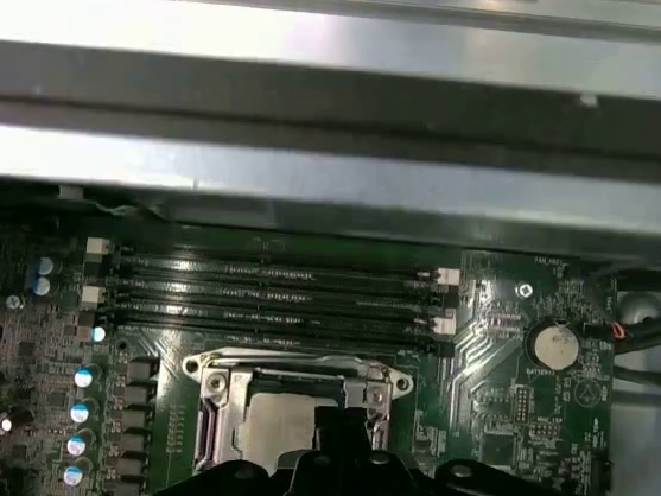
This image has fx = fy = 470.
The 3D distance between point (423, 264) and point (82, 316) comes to 14.6 cm.
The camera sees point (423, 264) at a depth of 21.2 cm.
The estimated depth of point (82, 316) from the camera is 18.7 cm.
